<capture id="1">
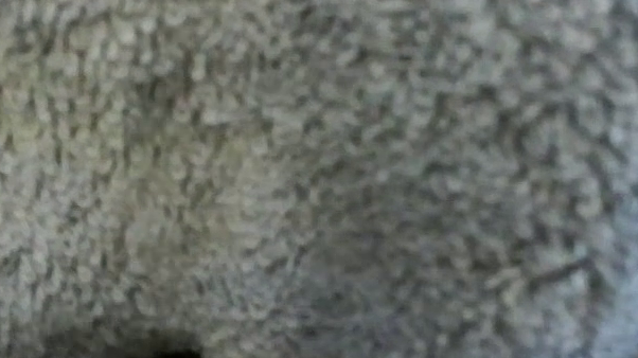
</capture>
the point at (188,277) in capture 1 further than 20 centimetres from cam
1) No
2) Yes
1)
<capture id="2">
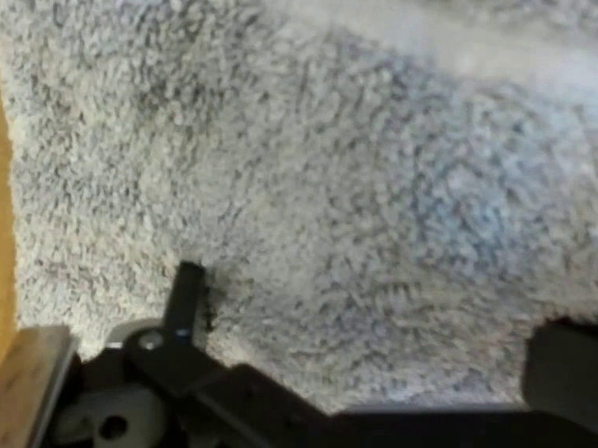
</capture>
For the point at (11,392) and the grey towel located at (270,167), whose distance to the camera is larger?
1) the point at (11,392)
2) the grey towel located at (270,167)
2)
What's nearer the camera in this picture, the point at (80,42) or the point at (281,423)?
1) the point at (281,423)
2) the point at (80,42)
1)
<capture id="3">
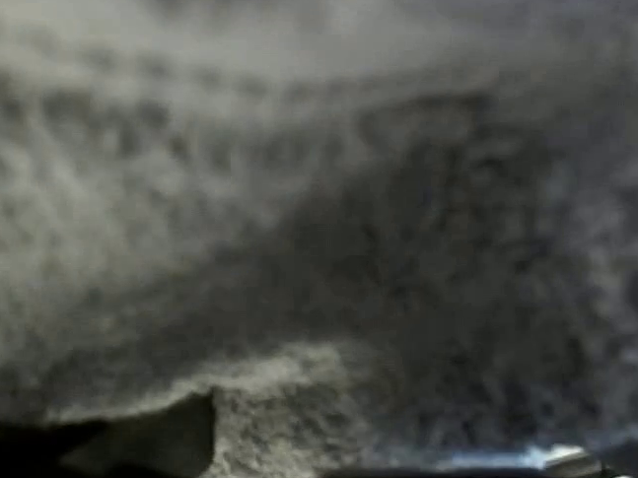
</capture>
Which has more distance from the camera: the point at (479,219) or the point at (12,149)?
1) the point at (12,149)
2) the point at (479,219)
2)
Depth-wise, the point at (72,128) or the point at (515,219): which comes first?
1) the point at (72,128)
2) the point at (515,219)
1)
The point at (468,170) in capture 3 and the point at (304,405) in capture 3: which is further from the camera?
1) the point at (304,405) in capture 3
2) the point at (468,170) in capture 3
1)
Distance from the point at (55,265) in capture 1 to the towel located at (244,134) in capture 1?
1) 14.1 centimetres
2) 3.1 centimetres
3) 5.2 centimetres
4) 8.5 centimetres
2)
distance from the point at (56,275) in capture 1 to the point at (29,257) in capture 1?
0.4 centimetres.
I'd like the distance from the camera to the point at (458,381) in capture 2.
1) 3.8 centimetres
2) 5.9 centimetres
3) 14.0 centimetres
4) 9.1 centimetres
3)
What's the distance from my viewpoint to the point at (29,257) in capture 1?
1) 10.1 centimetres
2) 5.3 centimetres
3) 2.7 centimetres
1)
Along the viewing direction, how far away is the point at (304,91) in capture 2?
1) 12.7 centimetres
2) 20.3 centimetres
1)
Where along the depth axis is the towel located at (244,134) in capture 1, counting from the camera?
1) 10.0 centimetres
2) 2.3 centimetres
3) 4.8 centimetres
1)
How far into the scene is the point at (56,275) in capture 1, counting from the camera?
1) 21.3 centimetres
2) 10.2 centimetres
2)
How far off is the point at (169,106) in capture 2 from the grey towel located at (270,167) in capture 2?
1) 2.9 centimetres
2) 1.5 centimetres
1)
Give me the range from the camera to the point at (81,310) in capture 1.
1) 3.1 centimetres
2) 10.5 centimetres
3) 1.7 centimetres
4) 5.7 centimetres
2)
